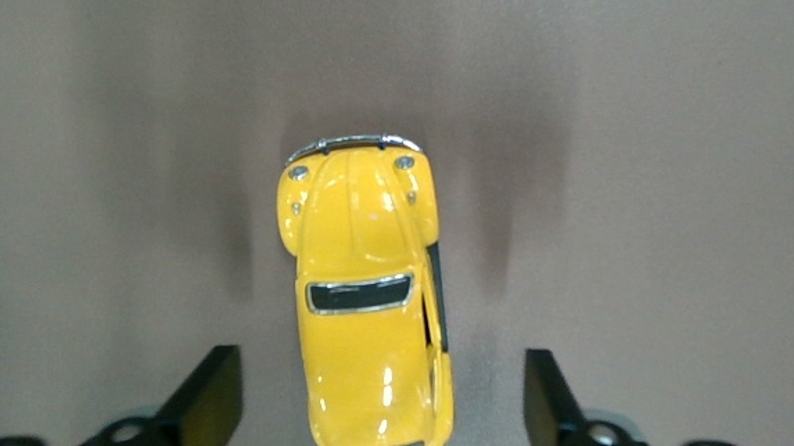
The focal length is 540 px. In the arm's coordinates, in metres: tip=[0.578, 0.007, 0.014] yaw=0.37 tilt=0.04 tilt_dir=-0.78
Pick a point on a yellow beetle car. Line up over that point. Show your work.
Yellow beetle car: pixel (356, 194)
Going straight down, the gripper lands at: (388, 364)
Gap right in the image: about -0.007 m
Gap up in the image: about 0.055 m
Image right, in the arm's axes = (cos(yaw), sin(yaw)) = (cos(0.37), sin(0.37)) = (0.932, 0.362)
Image up, in the arm's axes = (-sin(yaw), cos(yaw)) = (-0.362, 0.932)
Move = gap right * image right + gap up * image up = -0.007 * (0.932, 0.362) + 0.055 * (-0.362, 0.932) = (-0.026, 0.049) m
Goal = tip + move = (0.578, 0.007) + (-0.026, 0.049) = (0.552, 0.056) m
Distance to move = sqrt((-0.026)^2 + 0.049^2) = 0.055 m
Lined up already (within 0.02 m)? 0.055 >= 0.02, so no
